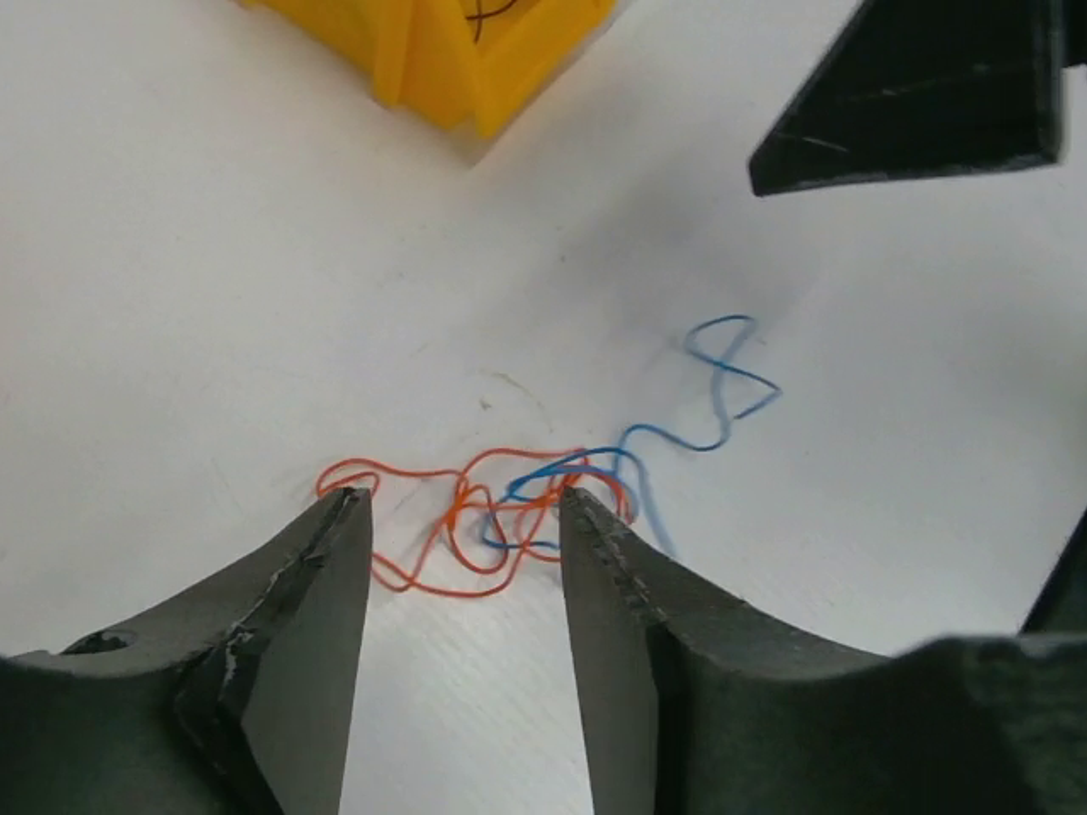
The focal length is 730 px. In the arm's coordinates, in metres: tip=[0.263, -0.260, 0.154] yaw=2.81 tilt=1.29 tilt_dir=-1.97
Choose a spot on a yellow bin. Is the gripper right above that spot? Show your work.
Yellow bin: pixel (459, 58)
Where the gripper would land: (388, 608)
Offset right in the picture: about 0.015 m
Offset up in the picture: about 0.225 m
Picture right, in the arm's axes = (cos(yaw), sin(yaw)) = (cos(2.81), sin(2.81)) = (-0.946, 0.326)
Picture up, in the arm's axes = (-sin(yaw), cos(yaw)) = (-0.326, -0.946)
Move = offset right * picture right + offset up * picture up = 0.015 * (-0.946, 0.326) + 0.225 * (-0.326, -0.946) = (-0.088, -0.208) m
Goal = tip + move = (0.263, -0.260) + (-0.088, -0.208) = (0.175, -0.468) m
Distance to move = sqrt((-0.088)^2 + (-0.208)^2) = 0.226 m
Lined up (within 0.02 m)? 0.226 >= 0.02, so no
